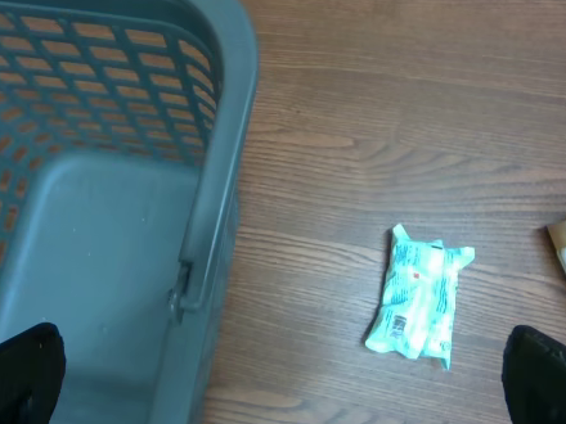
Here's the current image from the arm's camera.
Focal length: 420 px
> How much more forward travel do the fingers need to be level with the grey plastic lattice basket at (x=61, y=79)? No need to be exact. Tell me briefly.
Around 0.26 m to go.
> Robot self-check: advance 0.4 m in gripper direction; still short of the teal packet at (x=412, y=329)?
Nope.
> left/right + up/down from the tool axis to the grey plastic lattice basket
No need to be exact. Answer in a sentence.
Move 0.17 m to the left and 0.02 m up to align with the grey plastic lattice basket.
> Sideways, where's the teal packet compared to the fingertips? No need to be exact. Answer in a sentence.
I'd say 0.13 m to the right.
